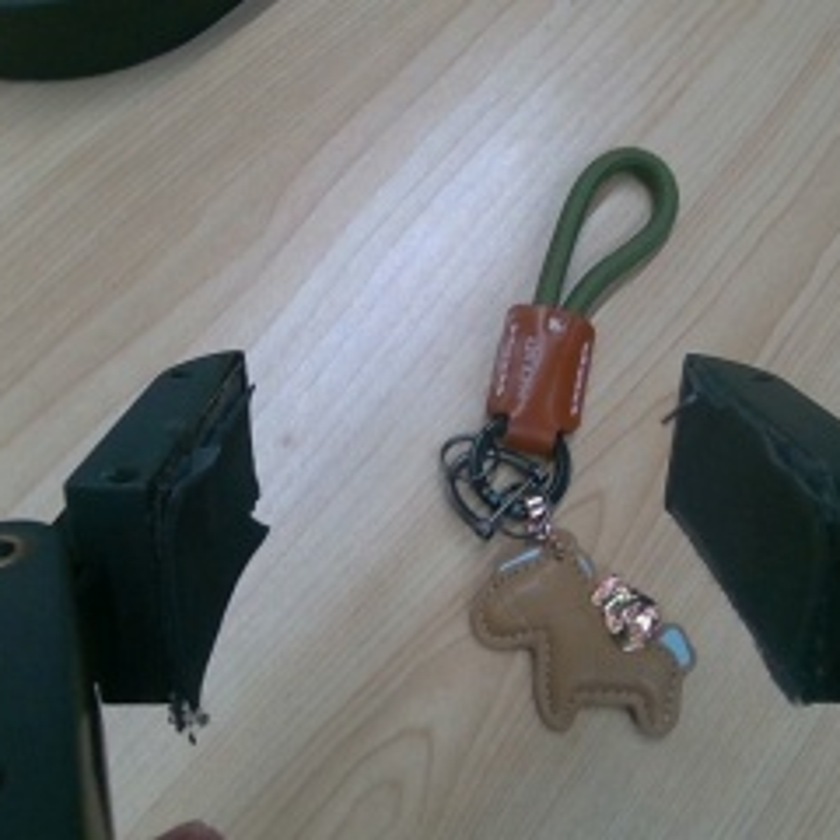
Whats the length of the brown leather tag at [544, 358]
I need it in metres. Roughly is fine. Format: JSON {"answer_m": 0.04}
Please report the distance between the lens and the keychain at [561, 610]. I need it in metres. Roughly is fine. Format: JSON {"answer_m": 0.19}
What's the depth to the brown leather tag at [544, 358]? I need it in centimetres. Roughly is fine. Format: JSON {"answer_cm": 21}
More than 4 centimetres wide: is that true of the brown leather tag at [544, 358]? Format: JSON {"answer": false}
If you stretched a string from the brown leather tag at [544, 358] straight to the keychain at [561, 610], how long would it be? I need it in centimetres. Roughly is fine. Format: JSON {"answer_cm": 7}
